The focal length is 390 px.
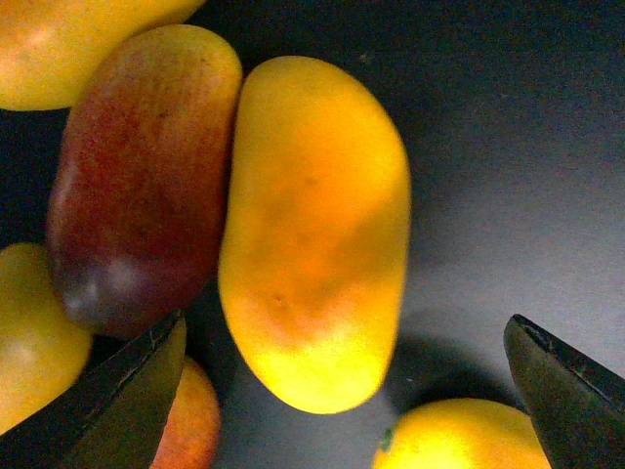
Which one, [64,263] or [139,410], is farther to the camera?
[64,263]

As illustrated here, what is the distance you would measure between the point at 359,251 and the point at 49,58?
0.122 m

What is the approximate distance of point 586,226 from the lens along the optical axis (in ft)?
0.474

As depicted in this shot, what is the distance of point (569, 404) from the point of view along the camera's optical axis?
7.8 centimetres

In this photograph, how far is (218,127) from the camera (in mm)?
125

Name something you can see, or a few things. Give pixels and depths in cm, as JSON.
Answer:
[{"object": "dark counter", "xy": [509, 146], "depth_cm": 14.6}, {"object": "red-and-yellow fruit", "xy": [142, 176], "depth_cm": 12.0}]

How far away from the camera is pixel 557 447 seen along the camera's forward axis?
82 mm

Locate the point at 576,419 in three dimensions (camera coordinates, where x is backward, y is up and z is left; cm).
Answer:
(-7.7, -3.6, -5.3)

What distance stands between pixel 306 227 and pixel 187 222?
4.0 cm

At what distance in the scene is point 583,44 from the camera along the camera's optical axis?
138mm

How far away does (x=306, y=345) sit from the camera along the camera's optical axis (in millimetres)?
111

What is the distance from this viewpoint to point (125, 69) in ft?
0.401

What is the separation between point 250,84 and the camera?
0.127 metres

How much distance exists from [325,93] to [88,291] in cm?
10.0

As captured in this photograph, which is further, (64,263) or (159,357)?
(64,263)

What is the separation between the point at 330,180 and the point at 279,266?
2.8 centimetres

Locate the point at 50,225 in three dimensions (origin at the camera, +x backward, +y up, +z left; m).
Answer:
(-0.132, 0.005, 0.090)
